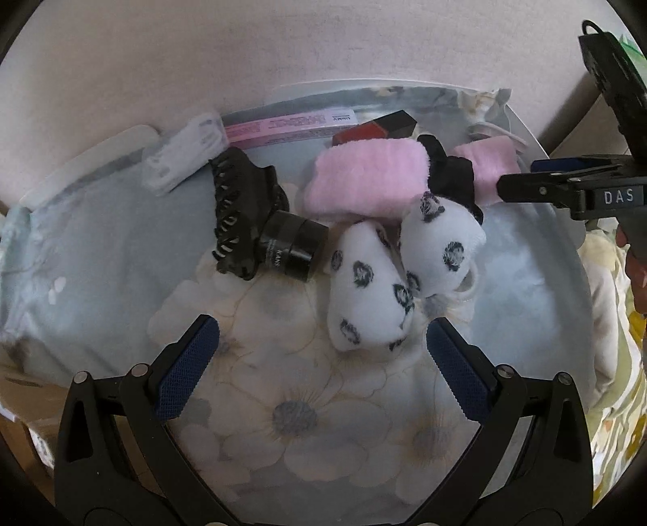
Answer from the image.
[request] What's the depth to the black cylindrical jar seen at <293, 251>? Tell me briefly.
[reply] Somewhere near 139 mm.
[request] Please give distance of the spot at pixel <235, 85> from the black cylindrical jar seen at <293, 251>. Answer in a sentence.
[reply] It's about 160 mm.
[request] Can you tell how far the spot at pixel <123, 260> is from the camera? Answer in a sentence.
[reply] The camera is 159 mm from the spot at pixel <123, 260>.
